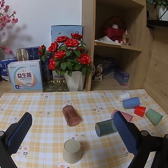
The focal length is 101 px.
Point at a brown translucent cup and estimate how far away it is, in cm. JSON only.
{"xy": [71, 116], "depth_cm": 43.8}
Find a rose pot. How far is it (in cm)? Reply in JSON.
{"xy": [74, 81], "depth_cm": 70.8}
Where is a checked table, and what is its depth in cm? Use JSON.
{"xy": [43, 102], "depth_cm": 61.7}
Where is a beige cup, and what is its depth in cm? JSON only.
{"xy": [72, 151], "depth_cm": 25.6}
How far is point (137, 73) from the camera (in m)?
0.704
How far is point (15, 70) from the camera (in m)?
0.699
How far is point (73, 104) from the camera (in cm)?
61.5
